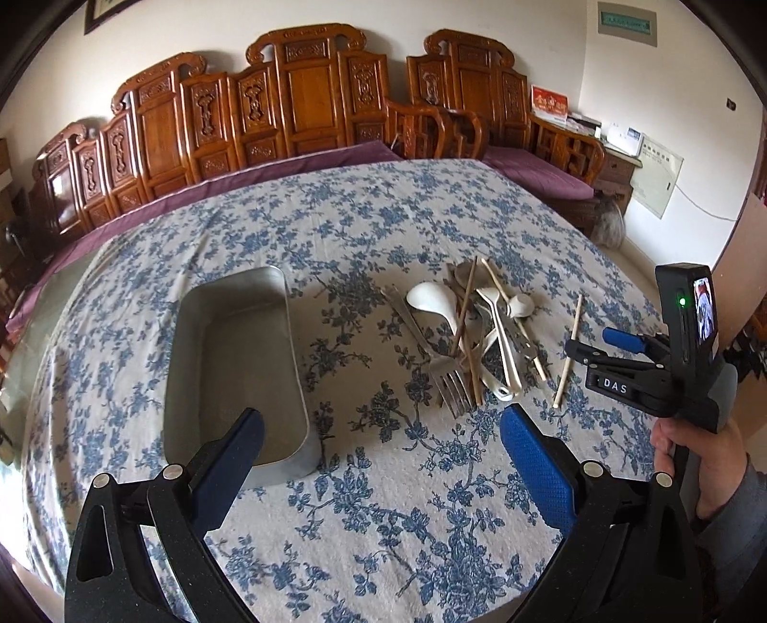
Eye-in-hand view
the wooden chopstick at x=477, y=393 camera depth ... 24.8 cm
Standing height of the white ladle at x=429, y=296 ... 2.5 cm
